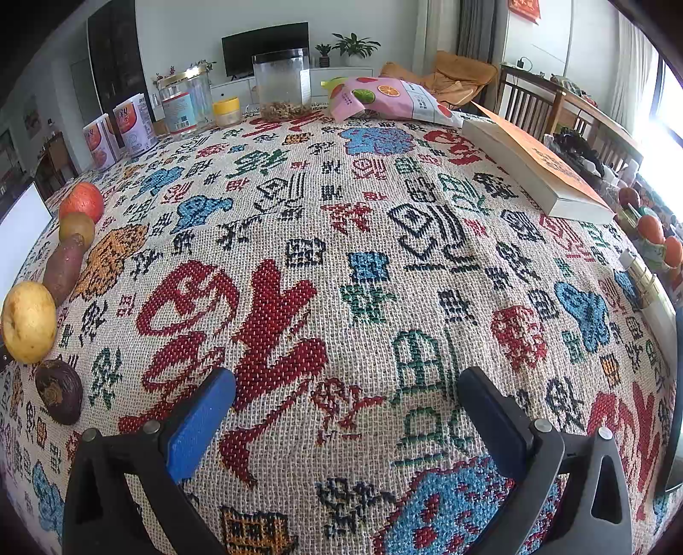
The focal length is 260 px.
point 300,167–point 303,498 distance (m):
0.243
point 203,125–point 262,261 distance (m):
0.370
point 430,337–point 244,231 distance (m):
0.133
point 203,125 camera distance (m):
0.328
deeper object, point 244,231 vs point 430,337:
point 244,231
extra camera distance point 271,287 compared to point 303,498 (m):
0.060
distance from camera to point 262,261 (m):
0.150
